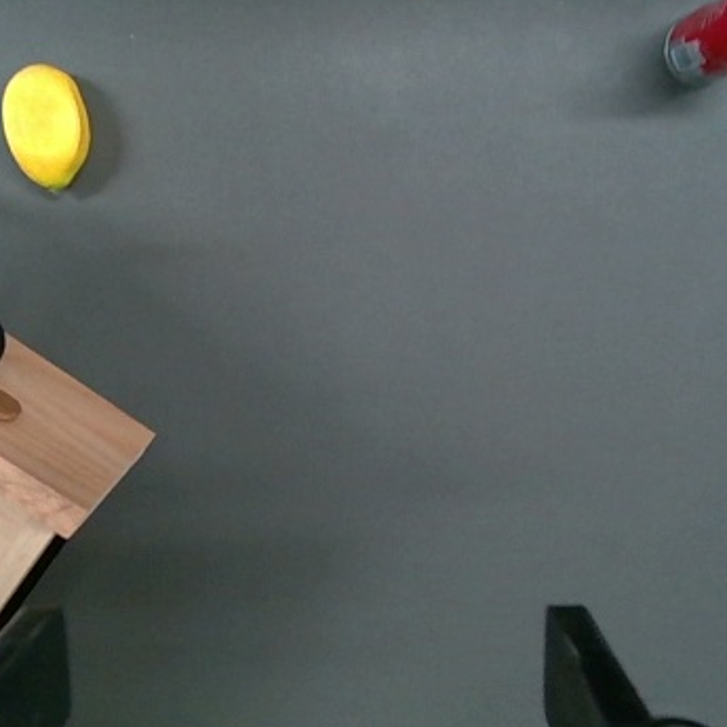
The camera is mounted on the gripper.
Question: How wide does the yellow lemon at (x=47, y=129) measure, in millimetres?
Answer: 57

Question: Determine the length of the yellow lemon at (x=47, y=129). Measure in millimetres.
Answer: 84

